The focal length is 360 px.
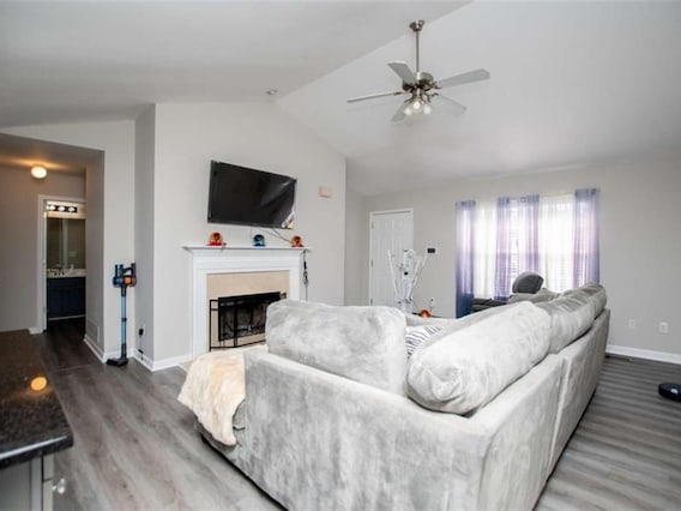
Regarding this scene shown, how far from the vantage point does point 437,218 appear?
246 inches

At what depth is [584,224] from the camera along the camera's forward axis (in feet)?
15.4

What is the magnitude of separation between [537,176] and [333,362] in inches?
192

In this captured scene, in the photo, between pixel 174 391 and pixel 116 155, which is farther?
pixel 116 155

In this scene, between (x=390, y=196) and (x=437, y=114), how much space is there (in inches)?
107

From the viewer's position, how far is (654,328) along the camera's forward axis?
14.0 ft

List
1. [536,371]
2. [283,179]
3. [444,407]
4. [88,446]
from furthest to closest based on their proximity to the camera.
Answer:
[283,179] > [88,446] > [536,371] > [444,407]

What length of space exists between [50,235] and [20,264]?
1023mm

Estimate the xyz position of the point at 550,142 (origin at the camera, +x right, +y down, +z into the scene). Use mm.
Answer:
(2535, -1362, 4348)

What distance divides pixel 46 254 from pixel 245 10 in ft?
16.1

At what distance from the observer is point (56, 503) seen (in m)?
1.76

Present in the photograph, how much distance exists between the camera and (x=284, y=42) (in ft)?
9.63

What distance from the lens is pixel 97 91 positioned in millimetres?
3124

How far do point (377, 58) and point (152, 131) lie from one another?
2391 mm

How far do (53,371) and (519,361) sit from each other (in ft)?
13.9

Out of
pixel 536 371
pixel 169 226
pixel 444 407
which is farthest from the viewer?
pixel 169 226

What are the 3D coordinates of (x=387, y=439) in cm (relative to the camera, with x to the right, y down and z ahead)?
(16, 62, 123)

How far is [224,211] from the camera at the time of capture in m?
4.19

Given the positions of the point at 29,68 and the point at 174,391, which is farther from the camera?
the point at 174,391

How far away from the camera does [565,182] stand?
4905 mm

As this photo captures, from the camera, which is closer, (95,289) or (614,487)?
(614,487)

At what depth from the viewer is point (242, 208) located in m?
4.35

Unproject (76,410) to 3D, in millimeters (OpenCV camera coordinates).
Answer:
(-1963, 1155, 2747)
